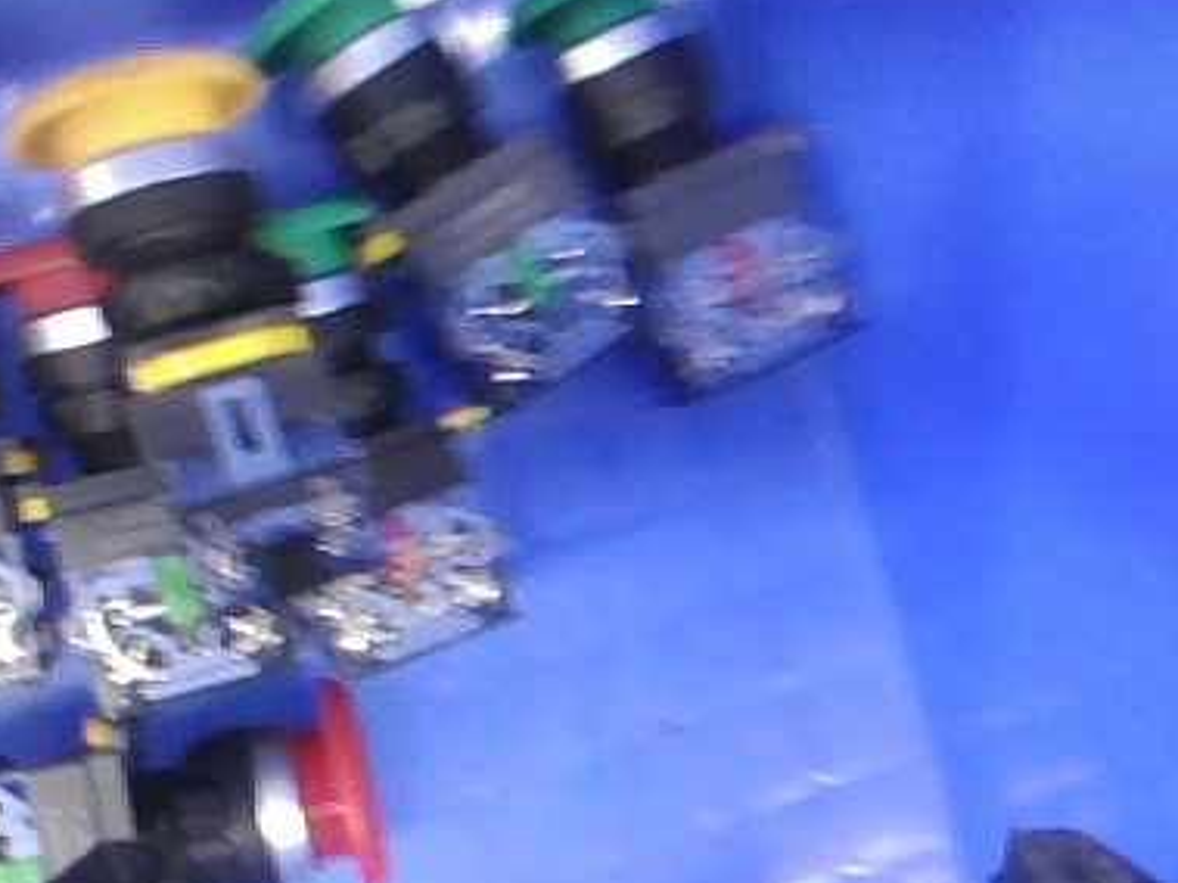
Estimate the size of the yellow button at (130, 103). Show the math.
True span ≈ 3.6 cm
Opposite edges: (6, 137), (255, 70)
Span in the image = √((255 - 6)² + (137 - 70)²) = 258 px
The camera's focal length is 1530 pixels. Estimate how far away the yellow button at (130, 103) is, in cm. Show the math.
Depth = focal length · true span / span in the image = 1530 · 3.6 / 258 = 21.3 cm
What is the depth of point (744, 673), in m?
0.32
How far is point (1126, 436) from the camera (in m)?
0.24
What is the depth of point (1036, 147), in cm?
23.0
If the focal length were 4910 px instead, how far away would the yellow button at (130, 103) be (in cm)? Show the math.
Depth = focal length · true span / span in the image = 4910 · 3.6 / 258 = 68.5 cm
